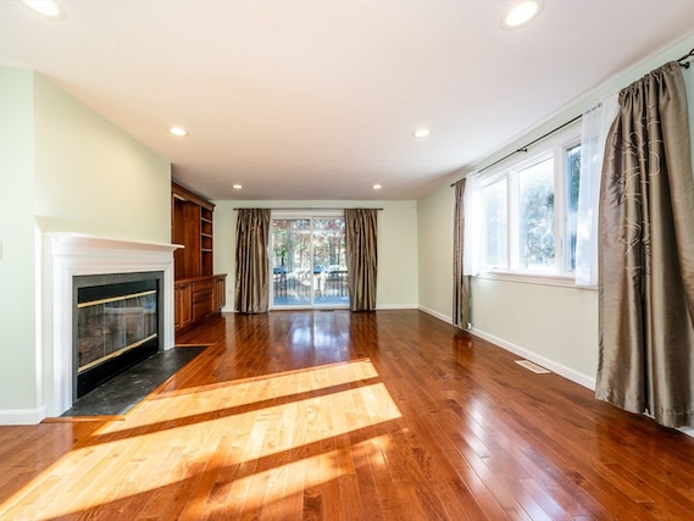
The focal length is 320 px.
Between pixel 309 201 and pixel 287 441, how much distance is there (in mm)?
5280

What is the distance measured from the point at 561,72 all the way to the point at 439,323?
382cm

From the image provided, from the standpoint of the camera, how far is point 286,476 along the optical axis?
154 cm

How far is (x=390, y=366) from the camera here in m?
3.18

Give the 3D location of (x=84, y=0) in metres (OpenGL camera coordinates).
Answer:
(-1.25, 1.24, -1.44)

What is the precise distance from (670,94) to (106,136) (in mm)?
4053

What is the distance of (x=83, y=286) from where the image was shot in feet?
7.64

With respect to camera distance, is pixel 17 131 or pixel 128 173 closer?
pixel 17 131

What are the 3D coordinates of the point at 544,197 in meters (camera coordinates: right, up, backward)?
(1.96, 0.63, -3.31)

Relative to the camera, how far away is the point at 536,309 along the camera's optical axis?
3291 millimetres

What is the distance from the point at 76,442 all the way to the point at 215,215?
17.0ft

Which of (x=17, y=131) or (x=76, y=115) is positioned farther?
(x=76, y=115)

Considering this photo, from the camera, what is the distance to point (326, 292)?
22.6 ft

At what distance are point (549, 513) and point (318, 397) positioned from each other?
5.00ft

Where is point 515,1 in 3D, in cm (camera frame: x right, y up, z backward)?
(80, 125, -159)

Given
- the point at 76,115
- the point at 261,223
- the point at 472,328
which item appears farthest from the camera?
the point at 261,223

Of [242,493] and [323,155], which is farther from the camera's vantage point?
[323,155]

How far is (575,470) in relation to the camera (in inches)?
65.0

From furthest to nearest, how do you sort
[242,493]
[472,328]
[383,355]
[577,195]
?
[472,328]
[383,355]
[577,195]
[242,493]

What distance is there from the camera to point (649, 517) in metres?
1.36

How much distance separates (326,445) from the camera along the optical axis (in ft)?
5.95

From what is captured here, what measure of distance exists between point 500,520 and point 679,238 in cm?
182

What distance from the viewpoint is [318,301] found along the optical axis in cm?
689
